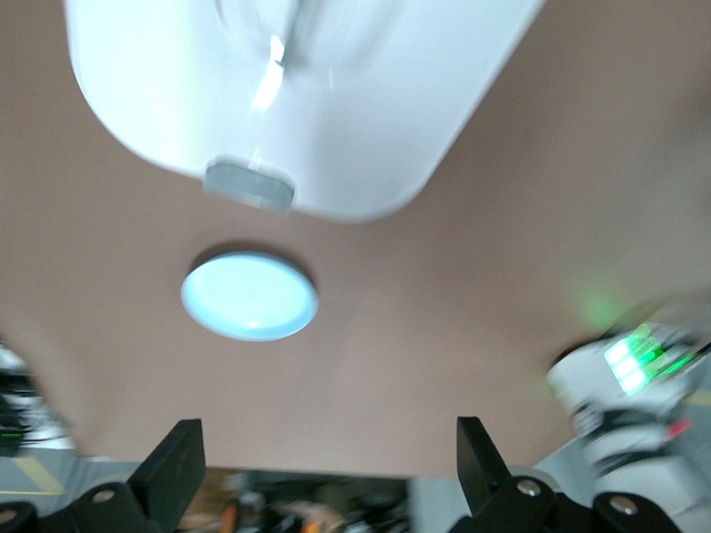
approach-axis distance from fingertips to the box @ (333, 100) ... 134 millimetres
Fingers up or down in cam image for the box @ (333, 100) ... Up
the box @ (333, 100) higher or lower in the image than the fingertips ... Higher
